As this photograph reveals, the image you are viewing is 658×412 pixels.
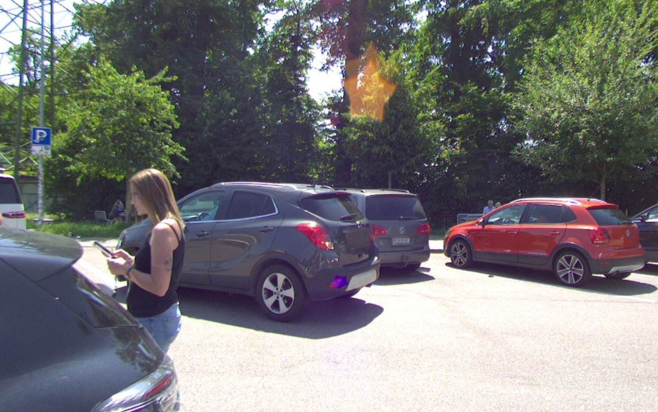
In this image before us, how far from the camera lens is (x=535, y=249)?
8877mm

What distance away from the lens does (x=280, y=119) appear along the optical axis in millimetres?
29053

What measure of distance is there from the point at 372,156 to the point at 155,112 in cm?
858

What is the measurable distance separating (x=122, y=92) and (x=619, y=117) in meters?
17.3

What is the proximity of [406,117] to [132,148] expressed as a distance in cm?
1001

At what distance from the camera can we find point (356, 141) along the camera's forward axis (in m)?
18.1

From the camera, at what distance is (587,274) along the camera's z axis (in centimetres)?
805

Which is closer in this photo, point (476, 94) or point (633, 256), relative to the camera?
point (633, 256)

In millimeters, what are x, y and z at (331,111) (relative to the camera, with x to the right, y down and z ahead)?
(151, -5336, 28364)

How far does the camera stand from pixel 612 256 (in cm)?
783

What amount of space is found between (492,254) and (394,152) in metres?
8.46

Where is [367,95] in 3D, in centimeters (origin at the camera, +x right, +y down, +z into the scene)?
(149, -414, 1873)

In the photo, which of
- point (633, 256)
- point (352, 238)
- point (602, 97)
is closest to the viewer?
point (352, 238)

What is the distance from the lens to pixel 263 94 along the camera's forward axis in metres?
27.7

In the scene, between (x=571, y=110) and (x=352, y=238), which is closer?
(x=352, y=238)

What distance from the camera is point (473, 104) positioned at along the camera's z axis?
84.4ft

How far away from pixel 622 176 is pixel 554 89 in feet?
18.8

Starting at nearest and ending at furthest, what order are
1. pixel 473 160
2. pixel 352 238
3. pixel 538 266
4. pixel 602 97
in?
1. pixel 352 238
2. pixel 538 266
3. pixel 602 97
4. pixel 473 160

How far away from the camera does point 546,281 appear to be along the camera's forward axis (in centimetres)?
852

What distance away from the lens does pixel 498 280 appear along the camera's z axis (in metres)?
8.69

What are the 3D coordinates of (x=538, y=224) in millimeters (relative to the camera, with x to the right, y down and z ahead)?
(3849, 324, 8863)

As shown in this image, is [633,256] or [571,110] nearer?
[633,256]

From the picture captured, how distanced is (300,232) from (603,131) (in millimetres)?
15276
